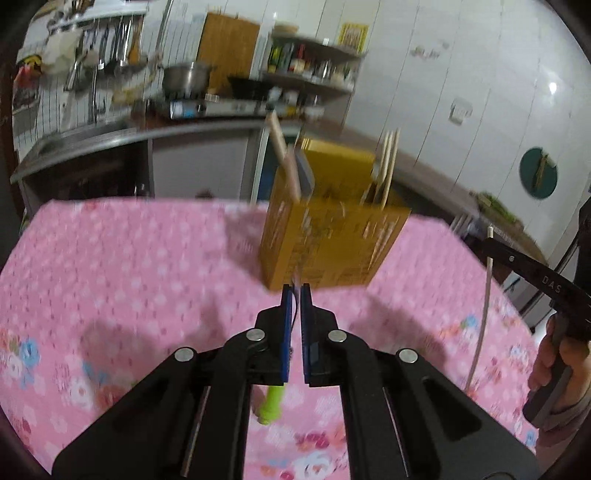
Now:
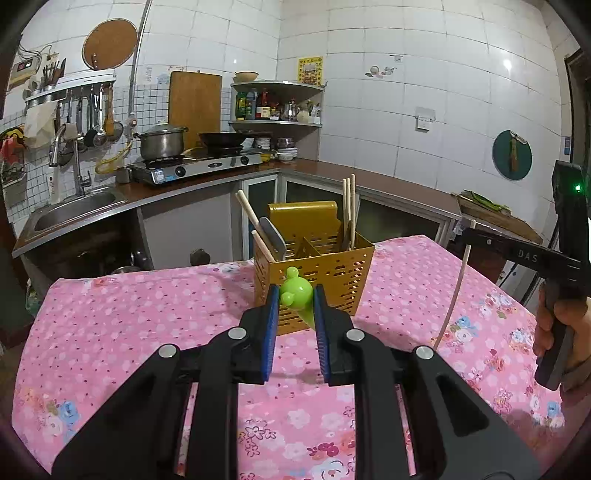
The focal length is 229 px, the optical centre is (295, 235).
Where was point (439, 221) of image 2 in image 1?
[455, 214]
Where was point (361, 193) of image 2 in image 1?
hidden
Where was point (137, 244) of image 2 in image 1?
[143, 177]
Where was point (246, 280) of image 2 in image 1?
[254, 223]
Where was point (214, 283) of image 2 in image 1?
[217, 221]
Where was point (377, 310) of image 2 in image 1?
[391, 286]
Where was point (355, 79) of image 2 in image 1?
[397, 55]
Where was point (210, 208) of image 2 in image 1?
[225, 150]
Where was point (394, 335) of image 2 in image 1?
[405, 318]
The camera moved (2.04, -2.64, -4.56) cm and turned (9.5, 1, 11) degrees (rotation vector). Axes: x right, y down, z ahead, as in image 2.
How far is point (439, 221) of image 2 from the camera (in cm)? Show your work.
Same point in image 1: (455, 214)
Lens distortion: too large to triangulate
Depth by eye ~ 95.1 cm
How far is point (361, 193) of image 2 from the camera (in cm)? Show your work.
Same point in image 1: hidden, so can't triangulate
Depth by eye ~ 115.3 cm
